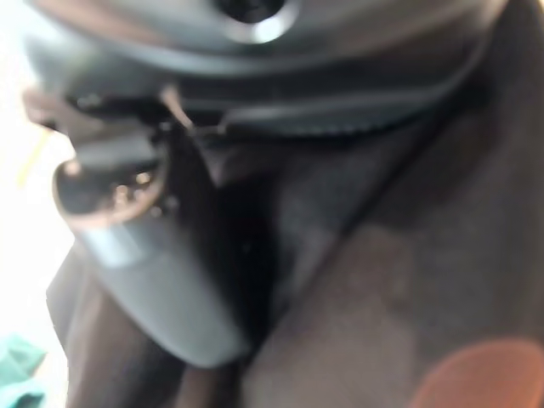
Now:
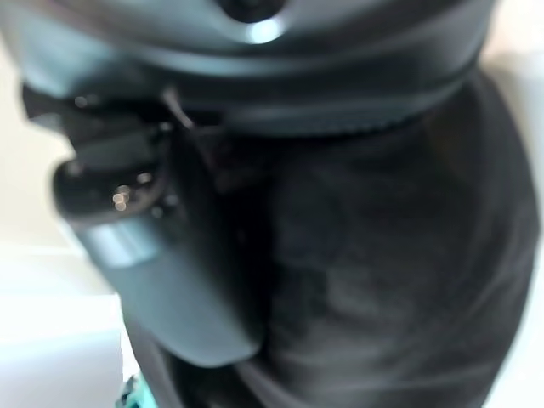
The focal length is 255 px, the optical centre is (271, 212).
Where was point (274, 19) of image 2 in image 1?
moved
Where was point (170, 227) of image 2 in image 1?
on the gripper
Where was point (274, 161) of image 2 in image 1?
moved
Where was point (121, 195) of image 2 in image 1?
moved
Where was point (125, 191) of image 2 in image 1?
moved
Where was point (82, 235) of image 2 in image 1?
on the gripper
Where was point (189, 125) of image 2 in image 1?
on the gripper
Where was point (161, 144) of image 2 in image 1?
on the gripper
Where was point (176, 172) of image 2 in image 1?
on the gripper
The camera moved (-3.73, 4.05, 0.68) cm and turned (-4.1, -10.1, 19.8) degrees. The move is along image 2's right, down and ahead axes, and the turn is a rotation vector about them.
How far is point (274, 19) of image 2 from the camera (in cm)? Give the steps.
Same point in image 1: it moved, so can't triangulate
Estimated depth: about 5.7 cm
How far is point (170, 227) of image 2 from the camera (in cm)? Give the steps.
Same point in image 1: it moves with the camera, so can't triangulate
Estimated depth: about 6.2 cm
